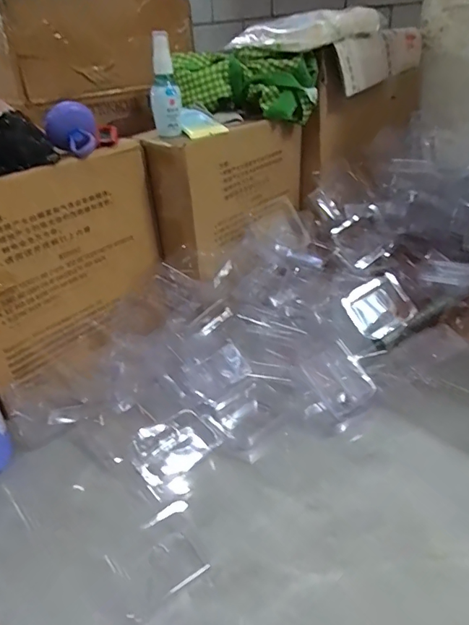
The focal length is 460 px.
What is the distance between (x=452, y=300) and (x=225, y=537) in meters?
0.476

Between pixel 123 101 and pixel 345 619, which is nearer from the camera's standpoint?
pixel 345 619

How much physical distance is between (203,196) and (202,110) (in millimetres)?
158

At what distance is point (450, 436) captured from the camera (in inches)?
19.41

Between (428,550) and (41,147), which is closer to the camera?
(428,550)

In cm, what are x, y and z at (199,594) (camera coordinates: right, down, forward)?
(-2.8, 22.7, 36.9)

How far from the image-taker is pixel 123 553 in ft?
1.326

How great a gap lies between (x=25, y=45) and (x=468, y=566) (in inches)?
33.09

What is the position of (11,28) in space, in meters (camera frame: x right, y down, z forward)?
(-0.320, -0.407, 0.656)

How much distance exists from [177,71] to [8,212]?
1.183ft

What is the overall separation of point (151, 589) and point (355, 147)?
0.761m

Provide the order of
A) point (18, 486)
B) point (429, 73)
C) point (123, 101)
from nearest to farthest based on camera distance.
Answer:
point (18, 486) → point (123, 101) → point (429, 73)

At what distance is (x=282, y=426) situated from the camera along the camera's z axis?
0.510 meters

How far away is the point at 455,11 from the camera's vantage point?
0.868m

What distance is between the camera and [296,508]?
1.408 ft

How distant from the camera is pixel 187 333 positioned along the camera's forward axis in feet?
1.935

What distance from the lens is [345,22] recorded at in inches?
26.43

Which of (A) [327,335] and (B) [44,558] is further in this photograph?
(A) [327,335]

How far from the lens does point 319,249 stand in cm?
69.7

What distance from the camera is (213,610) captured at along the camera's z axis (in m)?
0.358

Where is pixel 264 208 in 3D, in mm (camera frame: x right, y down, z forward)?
(49, -168, 741)

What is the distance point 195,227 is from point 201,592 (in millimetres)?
427

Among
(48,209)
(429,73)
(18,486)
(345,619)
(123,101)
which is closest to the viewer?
(345,619)
